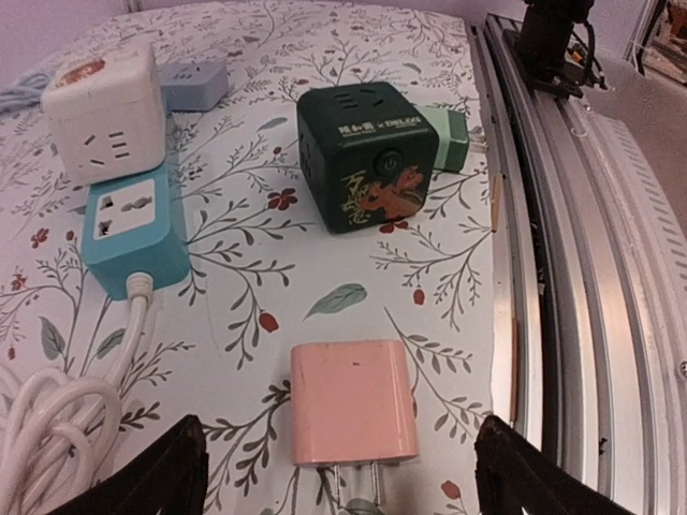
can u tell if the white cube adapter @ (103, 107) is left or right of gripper left
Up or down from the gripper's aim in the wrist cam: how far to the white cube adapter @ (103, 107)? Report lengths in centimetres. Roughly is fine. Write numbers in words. up nine centimetres
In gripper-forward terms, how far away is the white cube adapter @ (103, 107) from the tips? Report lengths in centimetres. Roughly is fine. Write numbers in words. nine centimetres
